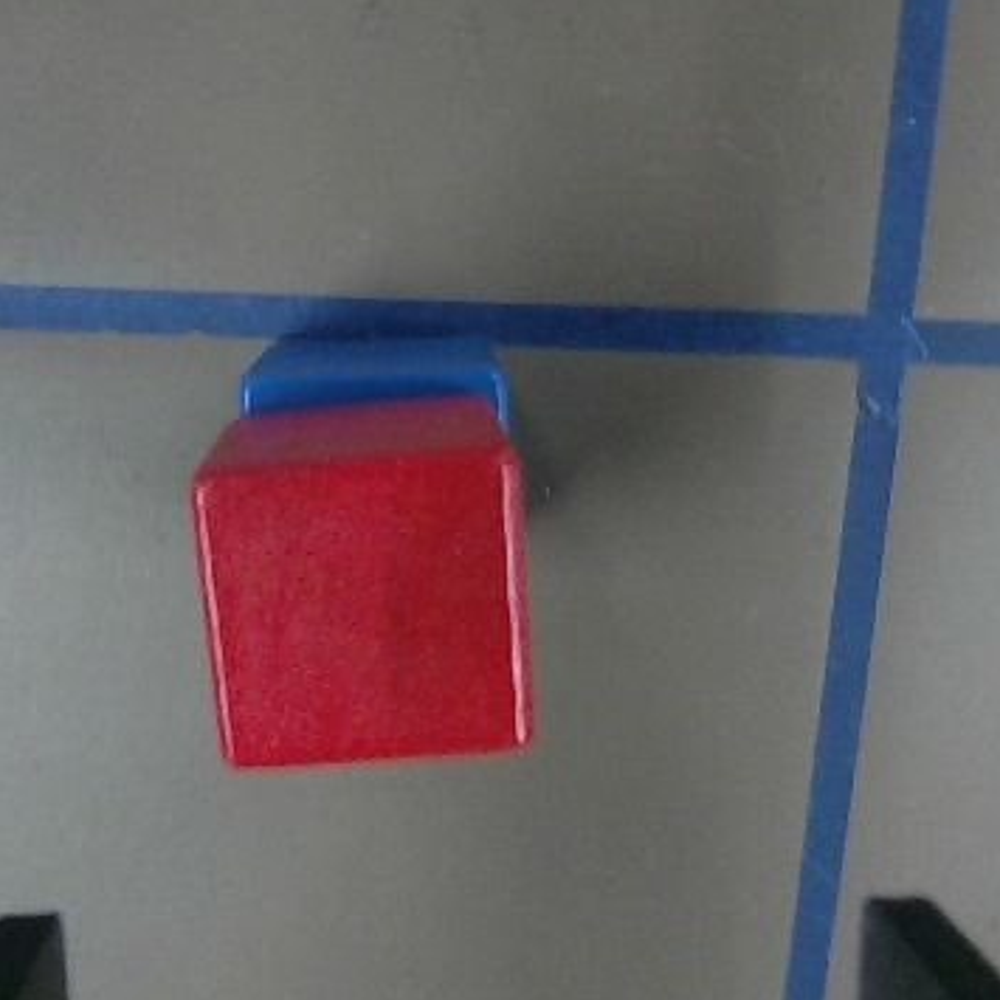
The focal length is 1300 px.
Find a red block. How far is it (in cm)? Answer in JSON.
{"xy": [361, 533], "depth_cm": 19.7}
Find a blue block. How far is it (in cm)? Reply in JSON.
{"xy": [305, 373], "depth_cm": 24.2}
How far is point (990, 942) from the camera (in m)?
0.314
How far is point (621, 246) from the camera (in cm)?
28.0
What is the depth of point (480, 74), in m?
0.273
